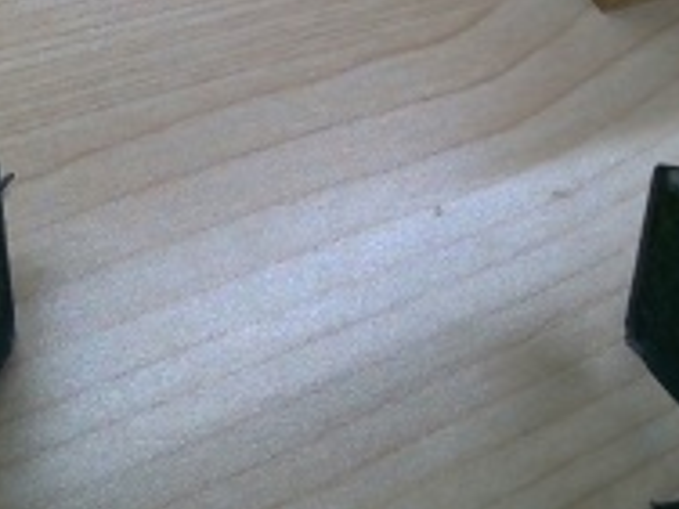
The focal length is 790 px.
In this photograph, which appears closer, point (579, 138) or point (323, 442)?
point (323, 442)

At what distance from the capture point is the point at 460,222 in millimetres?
119

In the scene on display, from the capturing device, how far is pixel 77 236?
0.107 metres

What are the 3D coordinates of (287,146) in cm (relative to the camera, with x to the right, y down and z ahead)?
(-0.8, -1.7, 11.9)

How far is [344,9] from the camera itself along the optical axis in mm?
131

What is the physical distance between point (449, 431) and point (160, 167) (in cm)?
5.4

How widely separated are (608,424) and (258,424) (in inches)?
1.85

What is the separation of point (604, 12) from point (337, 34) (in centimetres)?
4.9

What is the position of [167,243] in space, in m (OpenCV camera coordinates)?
(-0.024, -0.002, 0.109)

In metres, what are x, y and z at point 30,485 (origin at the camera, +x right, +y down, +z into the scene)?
(-0.038, 0.028, 0.093)

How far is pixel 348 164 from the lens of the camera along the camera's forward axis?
0.393 feet

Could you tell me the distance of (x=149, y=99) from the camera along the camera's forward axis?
118 millimetres

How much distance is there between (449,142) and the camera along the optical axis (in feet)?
0.409

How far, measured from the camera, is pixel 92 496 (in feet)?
0.310

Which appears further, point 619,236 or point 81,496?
point 619,236

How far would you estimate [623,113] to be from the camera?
13.3 centimetres

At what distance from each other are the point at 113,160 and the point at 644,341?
0.076 m

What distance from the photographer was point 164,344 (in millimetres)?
103

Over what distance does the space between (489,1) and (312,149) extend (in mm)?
45

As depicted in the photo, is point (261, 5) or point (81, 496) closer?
point (81, 496)

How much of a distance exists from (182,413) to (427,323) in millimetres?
36
